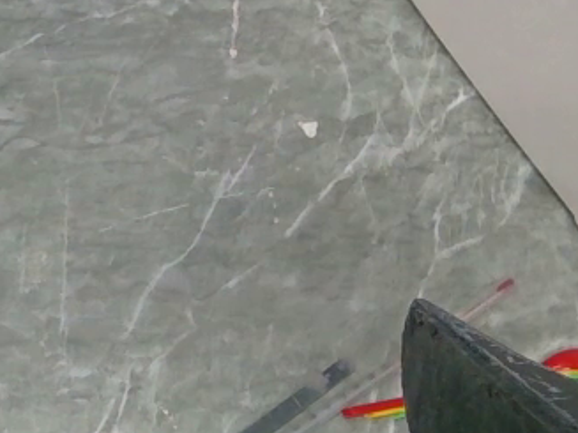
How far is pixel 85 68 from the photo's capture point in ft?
1.486

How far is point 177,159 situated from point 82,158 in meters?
0.055

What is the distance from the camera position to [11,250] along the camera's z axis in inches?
15.95

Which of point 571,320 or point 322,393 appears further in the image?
point 571,320

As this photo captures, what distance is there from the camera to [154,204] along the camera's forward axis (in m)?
0.425

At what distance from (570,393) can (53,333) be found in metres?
0.333

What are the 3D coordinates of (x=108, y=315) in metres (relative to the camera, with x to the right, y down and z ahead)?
(-0.096, 0.053, 0.398)

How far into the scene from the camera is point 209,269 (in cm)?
41.3

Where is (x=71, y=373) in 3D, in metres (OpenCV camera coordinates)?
(-0.113, 0.081, 0.384)

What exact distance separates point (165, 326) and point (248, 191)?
3.54 inches

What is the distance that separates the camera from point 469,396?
0.370ft

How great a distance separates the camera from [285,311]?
0.410 meters

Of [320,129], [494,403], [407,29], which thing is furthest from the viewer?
[407,29]

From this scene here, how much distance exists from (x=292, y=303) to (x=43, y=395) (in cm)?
13.8

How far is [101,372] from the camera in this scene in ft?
1.268

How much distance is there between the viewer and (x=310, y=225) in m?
0.430

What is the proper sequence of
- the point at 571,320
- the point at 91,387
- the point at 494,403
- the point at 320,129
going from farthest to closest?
1. the point at 320,129
2. the point at 571,320
3. the point at 91,387
4. the point at 494,403

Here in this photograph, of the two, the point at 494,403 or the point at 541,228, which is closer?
the point at 494,403

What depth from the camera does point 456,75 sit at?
18.79 inches

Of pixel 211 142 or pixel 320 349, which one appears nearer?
pixel 320 349

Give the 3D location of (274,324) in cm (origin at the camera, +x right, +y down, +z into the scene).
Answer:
(-0.9, 5.7, 40.6)

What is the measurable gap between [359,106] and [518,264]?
0.127 m

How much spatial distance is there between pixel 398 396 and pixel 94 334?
0.526 feet
